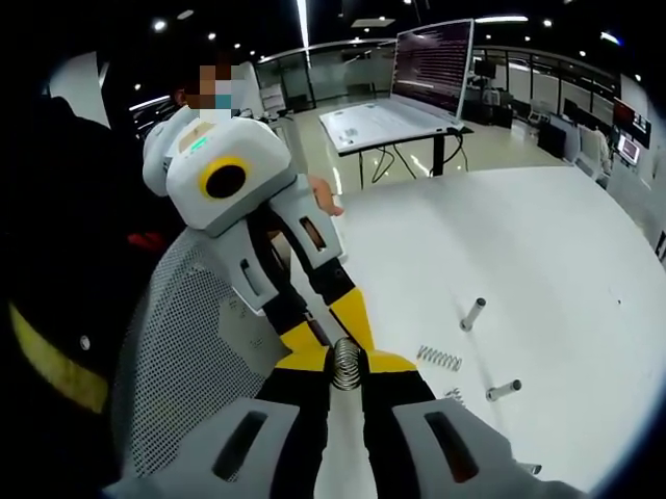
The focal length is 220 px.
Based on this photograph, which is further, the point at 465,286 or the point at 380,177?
the point at 380,177

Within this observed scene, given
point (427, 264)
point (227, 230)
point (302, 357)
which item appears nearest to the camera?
point (302, 357)

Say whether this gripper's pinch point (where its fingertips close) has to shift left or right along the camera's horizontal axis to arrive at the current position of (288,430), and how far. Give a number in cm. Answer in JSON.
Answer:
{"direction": "left", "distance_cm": 1.8}

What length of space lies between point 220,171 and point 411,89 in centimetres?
57.4

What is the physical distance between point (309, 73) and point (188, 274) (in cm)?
577.8

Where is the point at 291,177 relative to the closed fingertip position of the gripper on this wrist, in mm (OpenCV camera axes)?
(-36, -112, 10)

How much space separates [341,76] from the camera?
399.3 cm

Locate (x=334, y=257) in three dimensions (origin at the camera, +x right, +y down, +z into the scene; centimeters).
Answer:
(-0.4, 0.2, 13.8)

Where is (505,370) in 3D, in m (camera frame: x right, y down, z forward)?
(0.194, 0.138, 0.179)

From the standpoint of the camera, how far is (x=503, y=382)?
0.558 ft

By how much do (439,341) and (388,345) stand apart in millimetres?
62

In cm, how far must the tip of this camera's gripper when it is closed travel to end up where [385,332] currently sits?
14.2

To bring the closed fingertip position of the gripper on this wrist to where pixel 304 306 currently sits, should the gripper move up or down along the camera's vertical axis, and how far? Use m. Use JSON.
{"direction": "up", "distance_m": 0.027}

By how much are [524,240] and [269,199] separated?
420mm

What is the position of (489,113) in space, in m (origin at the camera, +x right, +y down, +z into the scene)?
(3.183, -3.016, 3.189)

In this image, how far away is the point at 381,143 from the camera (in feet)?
1.149

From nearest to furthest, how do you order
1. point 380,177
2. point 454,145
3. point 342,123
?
point 342,123 < point 380,177 < point 454,145

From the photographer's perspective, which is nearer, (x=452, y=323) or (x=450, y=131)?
(x=452, y=323)

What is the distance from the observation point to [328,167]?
2.646 m

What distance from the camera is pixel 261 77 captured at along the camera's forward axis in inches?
152.86

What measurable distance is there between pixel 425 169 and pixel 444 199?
210.3 cm

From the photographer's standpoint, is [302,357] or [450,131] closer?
[302,357]

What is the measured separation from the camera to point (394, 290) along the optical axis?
294 millimetres

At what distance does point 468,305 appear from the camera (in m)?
0.253

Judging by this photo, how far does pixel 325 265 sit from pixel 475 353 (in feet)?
0.700

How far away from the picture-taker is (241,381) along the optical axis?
20.0 cm

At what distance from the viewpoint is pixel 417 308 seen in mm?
268
